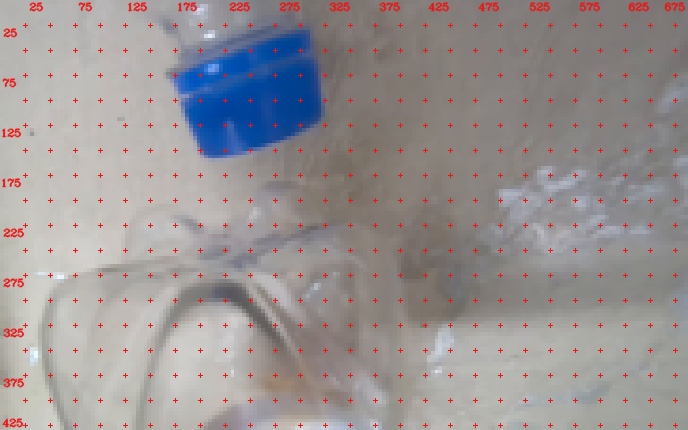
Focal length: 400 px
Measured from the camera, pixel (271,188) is 12 cm away.
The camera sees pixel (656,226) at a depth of 11 cm.
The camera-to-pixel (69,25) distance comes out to 11 cm.
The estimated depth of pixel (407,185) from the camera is 12 cm.
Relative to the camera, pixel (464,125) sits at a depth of 11 cm.
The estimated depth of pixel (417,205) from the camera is 12 cm.
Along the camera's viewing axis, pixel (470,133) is 11 cm out.
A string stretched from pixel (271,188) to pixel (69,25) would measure 8 cm.
